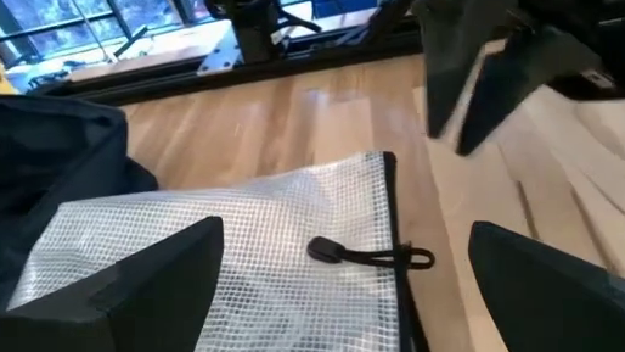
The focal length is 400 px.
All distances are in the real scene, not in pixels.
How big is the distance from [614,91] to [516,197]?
0.091m

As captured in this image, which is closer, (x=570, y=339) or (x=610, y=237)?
(x=570, y=339)

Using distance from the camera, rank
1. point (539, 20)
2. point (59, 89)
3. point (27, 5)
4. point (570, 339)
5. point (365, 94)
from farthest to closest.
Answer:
point (27, 5) > point (59, 89) > point (365, 94) > point (539, 20) > point (570, 339)

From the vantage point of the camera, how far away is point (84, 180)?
288mm

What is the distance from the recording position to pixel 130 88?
1.844 feet

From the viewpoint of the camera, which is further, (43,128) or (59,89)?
(59,89)

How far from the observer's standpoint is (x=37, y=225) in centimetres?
25.5

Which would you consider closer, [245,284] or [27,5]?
[245,284]

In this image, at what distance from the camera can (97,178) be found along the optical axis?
11.79 inches

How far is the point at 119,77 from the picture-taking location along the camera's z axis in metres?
0.602

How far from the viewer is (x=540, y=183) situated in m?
0.289

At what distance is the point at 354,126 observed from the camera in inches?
15.70

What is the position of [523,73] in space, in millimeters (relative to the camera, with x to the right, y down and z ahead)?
(112, -54, 207)

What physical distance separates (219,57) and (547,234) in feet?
1.491

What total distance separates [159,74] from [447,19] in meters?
0.487

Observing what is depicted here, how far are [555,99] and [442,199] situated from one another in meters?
0.169

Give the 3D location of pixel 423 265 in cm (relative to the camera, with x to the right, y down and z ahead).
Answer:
(7.2, 5.7, 25.4)

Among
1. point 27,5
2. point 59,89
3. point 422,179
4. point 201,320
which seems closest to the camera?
point 201,320

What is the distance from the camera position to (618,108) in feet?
1.100

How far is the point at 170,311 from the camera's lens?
75mm

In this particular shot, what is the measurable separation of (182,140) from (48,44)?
3912 millimetres

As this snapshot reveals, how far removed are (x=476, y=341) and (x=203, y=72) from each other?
447 mm

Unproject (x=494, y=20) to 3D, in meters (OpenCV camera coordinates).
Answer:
(0.089, -0.076, 0.191)
